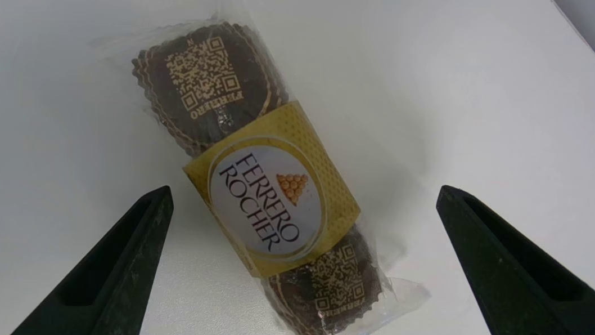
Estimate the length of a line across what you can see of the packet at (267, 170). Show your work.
Real size ≈ 4.0 cm
Edge pixels: (207, 206), (319, 140)
Apparent size = √((319 − 207)² + (206 − 140)²) = 130 px
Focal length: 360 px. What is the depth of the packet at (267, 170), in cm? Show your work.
Distance = focal length × real size ÷ apparent size = 360 × 4.0 ÷ 130 = 11.1 cm
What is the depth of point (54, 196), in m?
0.13
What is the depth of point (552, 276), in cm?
8.1
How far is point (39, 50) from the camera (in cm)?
12.6
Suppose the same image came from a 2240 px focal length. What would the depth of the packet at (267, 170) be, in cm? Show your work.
Distance = focal length × real size ÷ apparent size = 2240 × 4.0 ÷ 130 = 68.9 cm
